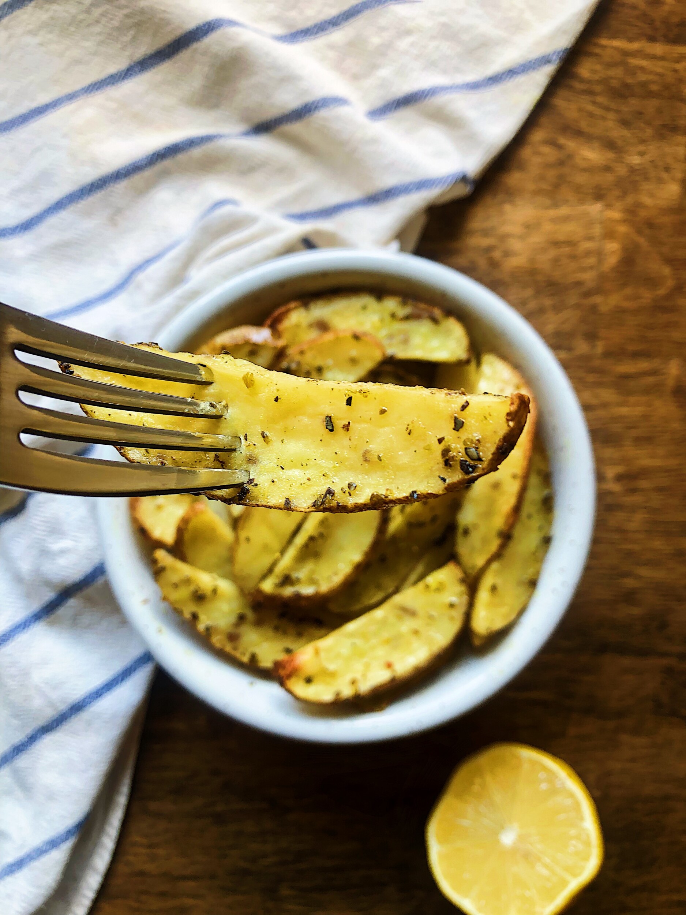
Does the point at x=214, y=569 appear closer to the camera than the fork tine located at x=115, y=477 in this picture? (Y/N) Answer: N
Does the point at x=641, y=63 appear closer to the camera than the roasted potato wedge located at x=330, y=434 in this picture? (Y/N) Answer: N
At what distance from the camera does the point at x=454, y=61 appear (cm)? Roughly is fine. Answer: 29 centimetres
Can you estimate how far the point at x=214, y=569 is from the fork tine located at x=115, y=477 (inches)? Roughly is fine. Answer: 3 inches
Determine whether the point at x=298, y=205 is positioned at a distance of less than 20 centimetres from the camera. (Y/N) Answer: N
